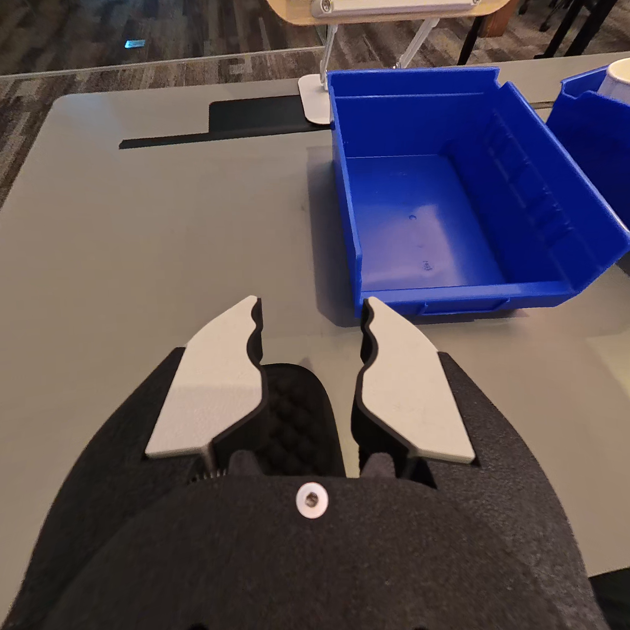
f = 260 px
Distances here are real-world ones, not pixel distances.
<question>Distance of pixel column 145, row 278 relative to pixel column 202, row 223?</question>
<answer>Roughly 9.9 cm.</answer>
<question>Distance of pixel column 512, row 443 relative to pixel column 201, row 14?</question>
<answer>Roughly 397.3 cm.</answer>
<question>Distance of pixel column 180, row 21 relative to pixel column 523, row 613?</question>
<answer>Roughly 390.1 cm.</answer>
<question>Depth of pixel column 145, row 278 from the viewer?</question>
<answer>Approximately 30.4 cm.</answer>
<question>Depth check: is pixel column 512, row 443 in front of pixel column 201, row 14 from the camera's point of view?</question>
<answer>Yep.</answer>
<question>Which one is deeper in the image, pixel column 202, row 223 or pixel column 523, row 613?</question>
<answer>Pixel column 202, row 223 sits farther back.</answer>
<question>Which is more close to camera, pixel column 180, row 21 or pixel column 7, row 64?</question>
<answer>It looks like pixel column 7, row 64 is nearer.</answer>
